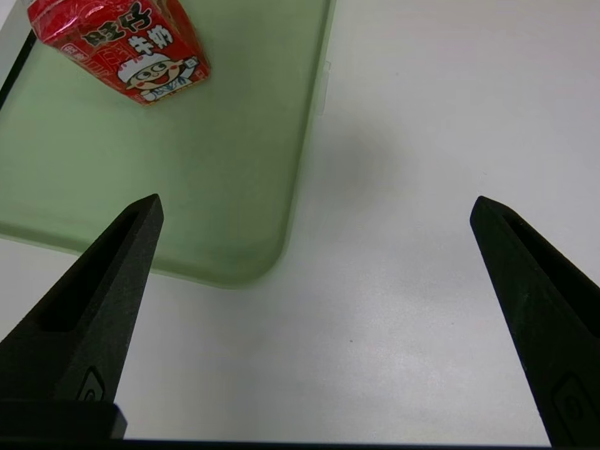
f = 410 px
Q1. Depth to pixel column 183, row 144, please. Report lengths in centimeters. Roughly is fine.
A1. 24 cm.

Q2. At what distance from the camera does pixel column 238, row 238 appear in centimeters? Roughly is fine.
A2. 24 cm.

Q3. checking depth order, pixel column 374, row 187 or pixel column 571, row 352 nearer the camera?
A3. Pixel column 571, row 352.

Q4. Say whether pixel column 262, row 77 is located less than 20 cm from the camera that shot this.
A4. No.

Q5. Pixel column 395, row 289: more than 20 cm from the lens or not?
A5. Yes.

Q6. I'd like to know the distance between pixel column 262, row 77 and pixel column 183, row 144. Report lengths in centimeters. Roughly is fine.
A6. 6 cm.

